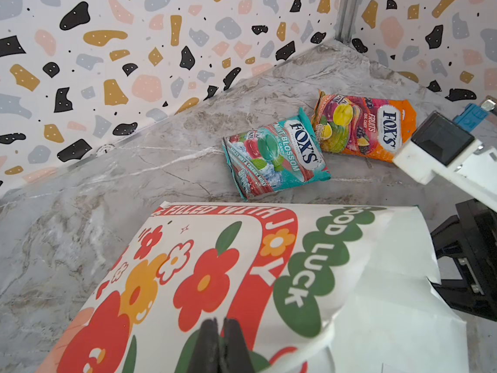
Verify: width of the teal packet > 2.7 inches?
Yes

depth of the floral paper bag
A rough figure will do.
5 inches

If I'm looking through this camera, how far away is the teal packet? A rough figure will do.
18 inches

